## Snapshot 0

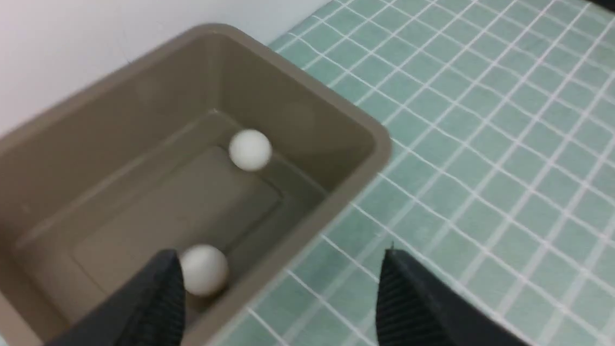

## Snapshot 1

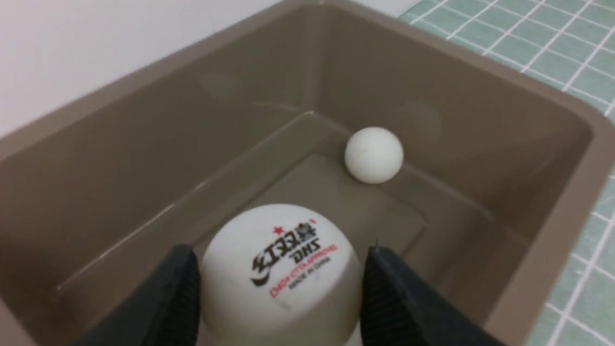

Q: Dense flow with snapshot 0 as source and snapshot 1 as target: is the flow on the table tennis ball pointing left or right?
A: Right.
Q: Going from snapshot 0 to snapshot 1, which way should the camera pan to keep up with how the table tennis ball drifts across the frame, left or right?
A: Right.
